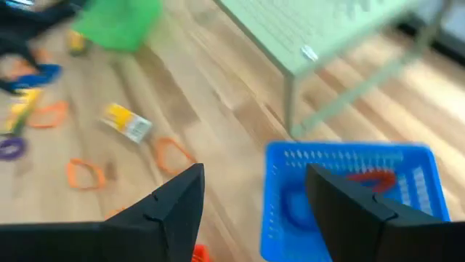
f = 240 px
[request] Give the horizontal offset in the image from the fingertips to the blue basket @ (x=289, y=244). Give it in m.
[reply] Right: 0.046 meters.
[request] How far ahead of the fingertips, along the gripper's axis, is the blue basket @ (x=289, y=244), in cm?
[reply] ~9.8 centimeters.
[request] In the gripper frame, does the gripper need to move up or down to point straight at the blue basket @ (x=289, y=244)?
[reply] Down.
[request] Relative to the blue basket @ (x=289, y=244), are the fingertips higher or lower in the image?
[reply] Higher.
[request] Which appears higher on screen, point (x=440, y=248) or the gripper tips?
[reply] The gripper tips.
